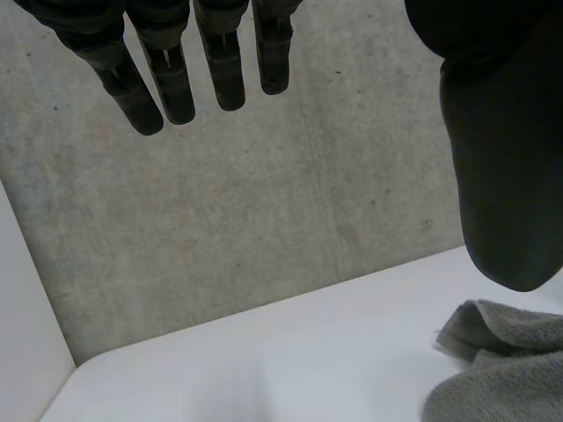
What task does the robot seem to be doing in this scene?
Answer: It seems to be reaching out to handle a grey cloth on a white surface.
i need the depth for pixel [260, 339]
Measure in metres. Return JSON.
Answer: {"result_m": 0.597}
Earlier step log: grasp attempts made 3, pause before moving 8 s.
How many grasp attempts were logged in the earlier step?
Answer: 3 attempts
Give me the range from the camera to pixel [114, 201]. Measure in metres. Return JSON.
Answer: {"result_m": 0.643}
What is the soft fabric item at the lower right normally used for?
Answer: It is normally used for wiping or drying things.
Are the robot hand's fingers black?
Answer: Yes, they are black.
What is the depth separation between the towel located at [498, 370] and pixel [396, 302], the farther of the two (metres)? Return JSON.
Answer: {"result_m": 0.245}
